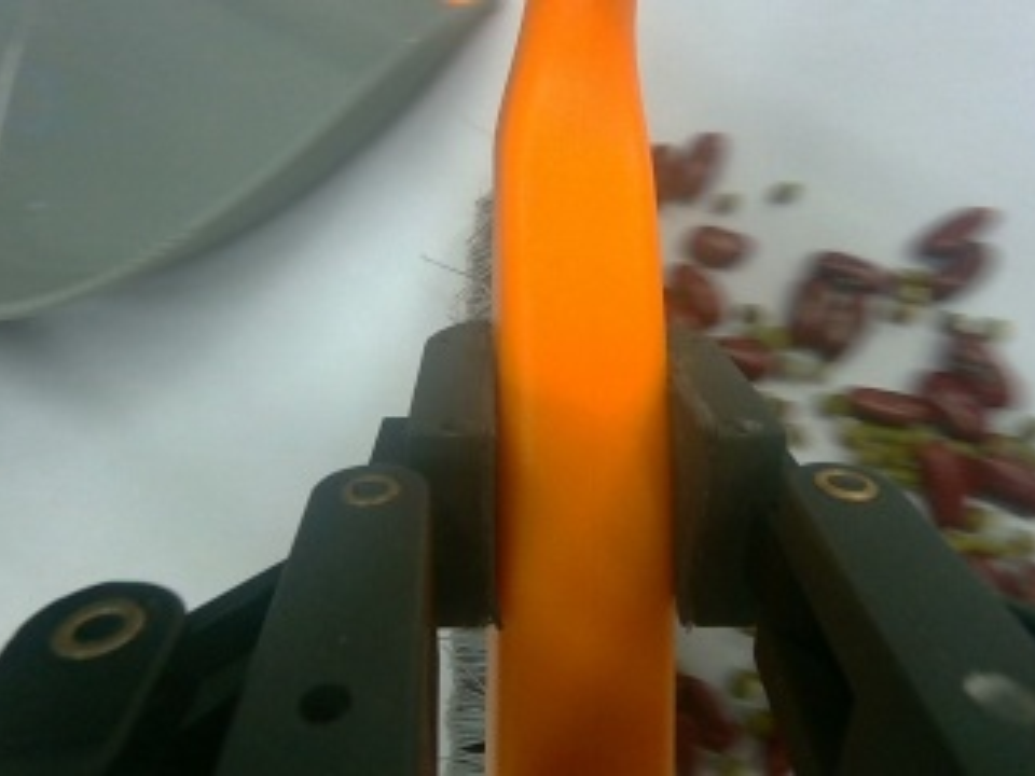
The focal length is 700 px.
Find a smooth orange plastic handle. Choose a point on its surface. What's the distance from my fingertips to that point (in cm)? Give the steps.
Where the fingertips would meet: pixel (568, 442), depth ~ 11.2 cm
Smooth orange plastic handle: pixel (583, 687), depth ~ 7.7 cm
Ahead = object depth - fingertip depth = 7.7 - 11.2 = -3.5 cm
Right of the fingertips ~ -0.1 cm
Down from the fingertips ~ 2.5 cm
Straight-line distance = sqrt(ahead**2 + right**2 + down**2) = sqrt((-3.5)**2 + (-0.1)**2 + 2.5**2) = 4.3 cm
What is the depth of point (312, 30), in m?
0.182
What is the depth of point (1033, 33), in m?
0.146
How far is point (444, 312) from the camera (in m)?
0.162
